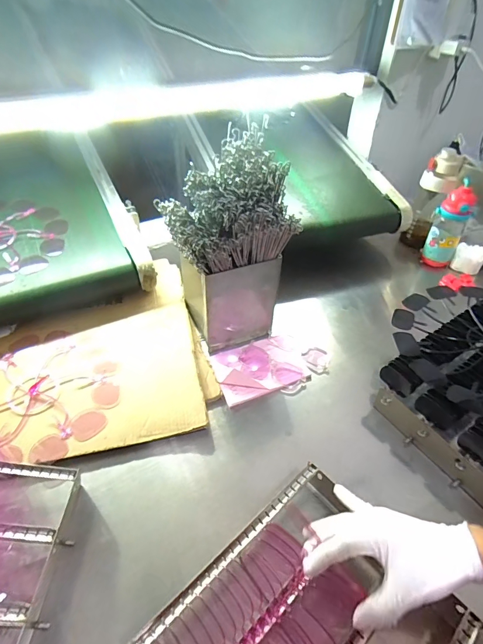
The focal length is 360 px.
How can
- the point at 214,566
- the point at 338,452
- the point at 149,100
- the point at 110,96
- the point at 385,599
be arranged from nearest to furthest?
the point at 385,599 < the point at 214,566 < the point at 338,452 < the point at 149,100 < the point at 110,96

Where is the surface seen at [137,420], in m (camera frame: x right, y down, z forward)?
(-0.178, 0.169, 0.613)

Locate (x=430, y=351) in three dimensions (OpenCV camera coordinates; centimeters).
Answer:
(32.9, 5.2, 62.6)

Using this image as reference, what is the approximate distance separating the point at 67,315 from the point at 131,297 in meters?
0.141

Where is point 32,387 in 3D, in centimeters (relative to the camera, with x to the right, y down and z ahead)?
(-37.4, 11.7, 64.2)

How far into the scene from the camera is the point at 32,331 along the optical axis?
753 mm

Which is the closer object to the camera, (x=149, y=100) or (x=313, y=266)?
(x=313, y=266)

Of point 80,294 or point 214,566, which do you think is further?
point 80,294

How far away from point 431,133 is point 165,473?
127.1 cm

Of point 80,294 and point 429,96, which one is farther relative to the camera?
point 429,96

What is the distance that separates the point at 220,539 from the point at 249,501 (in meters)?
0.066

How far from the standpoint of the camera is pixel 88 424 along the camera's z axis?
0.683 meters

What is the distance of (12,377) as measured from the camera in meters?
0.651

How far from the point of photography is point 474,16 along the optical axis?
908mm

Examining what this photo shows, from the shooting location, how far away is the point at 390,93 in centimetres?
100.5

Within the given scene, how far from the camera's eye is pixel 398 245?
3.459 ft

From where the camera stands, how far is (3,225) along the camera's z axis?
78.1 centimetres

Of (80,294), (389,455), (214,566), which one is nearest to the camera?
(214,566)

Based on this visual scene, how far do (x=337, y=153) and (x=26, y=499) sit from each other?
3.828 ft

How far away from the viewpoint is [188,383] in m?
0.665

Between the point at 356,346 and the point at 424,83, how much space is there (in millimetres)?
803

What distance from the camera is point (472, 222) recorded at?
93.3cm

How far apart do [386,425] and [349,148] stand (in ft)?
2.967
